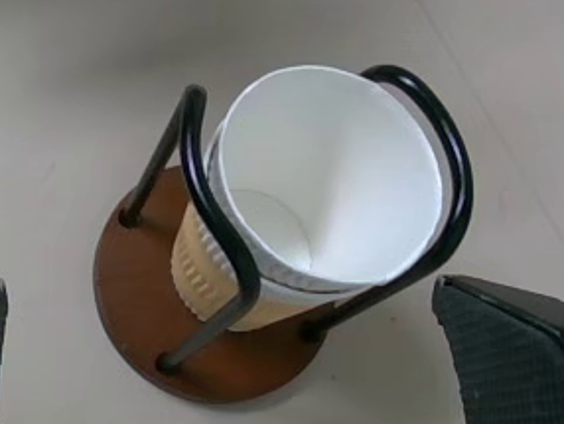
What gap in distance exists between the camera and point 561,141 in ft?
1.462

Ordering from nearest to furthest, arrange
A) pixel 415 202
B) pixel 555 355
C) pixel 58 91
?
pixel 555 355 < pixel 415 202 < pixel 58 91

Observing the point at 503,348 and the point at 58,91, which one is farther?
the point at 58,91

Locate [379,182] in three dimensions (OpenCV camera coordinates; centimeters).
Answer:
(3.3, -1.0, 27.9)

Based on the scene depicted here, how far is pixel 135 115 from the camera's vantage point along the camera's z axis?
35.5cm

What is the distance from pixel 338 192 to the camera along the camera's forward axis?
298 millimetres

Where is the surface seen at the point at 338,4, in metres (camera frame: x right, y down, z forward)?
(0.028, -0.110, 0.425)

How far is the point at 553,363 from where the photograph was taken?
0.083 metres

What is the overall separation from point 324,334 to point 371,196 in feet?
0.267

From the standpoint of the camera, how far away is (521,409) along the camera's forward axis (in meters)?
0.089

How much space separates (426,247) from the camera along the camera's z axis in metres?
0.253

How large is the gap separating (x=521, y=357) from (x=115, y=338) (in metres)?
0.242

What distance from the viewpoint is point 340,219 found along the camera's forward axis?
30.0 centimetres

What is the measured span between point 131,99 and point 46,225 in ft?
0.246

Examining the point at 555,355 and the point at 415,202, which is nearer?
the point at 555,355

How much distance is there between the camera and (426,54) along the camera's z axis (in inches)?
17.11

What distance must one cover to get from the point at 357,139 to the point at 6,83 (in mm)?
163

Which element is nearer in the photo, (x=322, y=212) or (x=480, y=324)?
(x=480, y=324)

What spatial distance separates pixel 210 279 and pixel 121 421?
7.8cm

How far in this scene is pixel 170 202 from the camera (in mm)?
338

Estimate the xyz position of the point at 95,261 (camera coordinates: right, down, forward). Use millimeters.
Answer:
(-78, 21, 321)

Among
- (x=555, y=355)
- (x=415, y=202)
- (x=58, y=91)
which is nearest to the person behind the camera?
(x=555, y=355)

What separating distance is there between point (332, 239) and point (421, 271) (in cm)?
6.1
